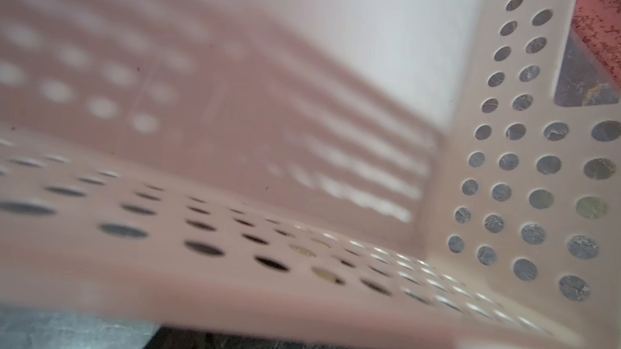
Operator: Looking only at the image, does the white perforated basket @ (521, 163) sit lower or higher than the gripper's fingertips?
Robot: In the image, the white perforated basket @ (521, 163) appears higher than the gripper's fingertips.
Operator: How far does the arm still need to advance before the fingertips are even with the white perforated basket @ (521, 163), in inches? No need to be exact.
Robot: Close to 2 in.
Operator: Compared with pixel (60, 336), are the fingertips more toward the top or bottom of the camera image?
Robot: The fingertips are closer to the top edge than pixel (60, 336).
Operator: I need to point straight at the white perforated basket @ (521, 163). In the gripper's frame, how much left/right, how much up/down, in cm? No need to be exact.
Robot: It's 11 cm right and 3 cm up in the gripper's frame.
